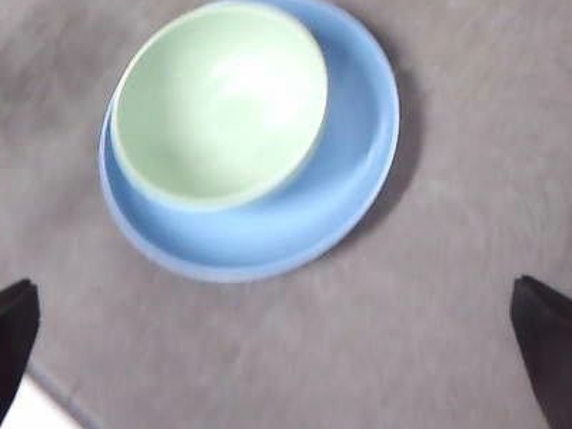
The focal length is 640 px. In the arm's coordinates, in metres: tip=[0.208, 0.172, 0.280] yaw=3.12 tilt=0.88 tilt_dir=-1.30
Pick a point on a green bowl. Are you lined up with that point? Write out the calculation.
Green bowl: at (220, 113)
Where the gripper would land if it went straight down: (430, 409)
Gap right in the image ≈ -0.117 m
Gap up in the image ≈ 0.183 m
Image right, in the arm's axes = (cos(yaw), sin(yaw)) = (cos(3.12), sin(3.12)) = (-1.000, 0.022)
Image up, in the arm's axes = (-sin(yaw), cos(yaw)) = (-0.022, -1.000)
Move = gap right × image right + gap up × image up = -0.117 × (-1.000, 0.022) + 0.183 × (-0.022, -1.000) = (0.113, -0.186) m
New position = tip + move = (0.208, 0.172) + (0.113, -0.186) = (0.321, -0.014) m
Length of the move = √(0.113² + (-0.186)²) = 0.218 m
Lined up (within 0.02 m)? 0.218 ≥ 0.02, so no
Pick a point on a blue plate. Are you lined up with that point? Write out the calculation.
Blue plate: at (265, 238)
Where the gripper would land if it went straight down: (430, 409)
Gap right in the image ≈ -0.087 m
Gap up in the image ≈ 0.096 m
Image right, in the arm's axes = (cos(yaw), sin(yaw)) = (cos(3.12), sin(3.12)) = (-1.000, 0.022)
Image up, in the arm's axes = (-sin(yaw), cos(yaw)) = (-0.022, -1.000)
Move = gap right × image right + gap up × image up = -0.087 × (-1.000, 0.022) + 0.096 × (-0.022, -1.000) = (0.085, -0.098) m
New position = tip + move = (0.208, 0.172) + (0.085, -0.098) = (0.293, 0.074) m
Length of the move = √(0.085² + (-0.098)²) = 0.130 m
Lined up (within 0.02 m)? 0.130 ≥ 0.02, so no
